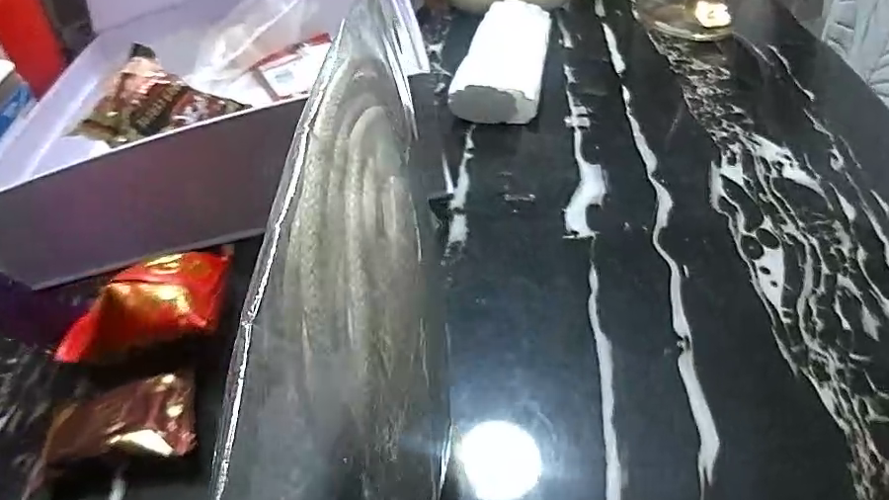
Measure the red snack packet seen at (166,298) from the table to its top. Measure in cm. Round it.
approximately 3 centimeters
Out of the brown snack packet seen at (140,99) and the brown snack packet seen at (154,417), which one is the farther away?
the brown snack packet seen at (140,99)
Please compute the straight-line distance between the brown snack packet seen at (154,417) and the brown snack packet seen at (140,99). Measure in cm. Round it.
approximately 18 centimeters
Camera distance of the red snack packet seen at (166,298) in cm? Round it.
approximately 20 centimeters
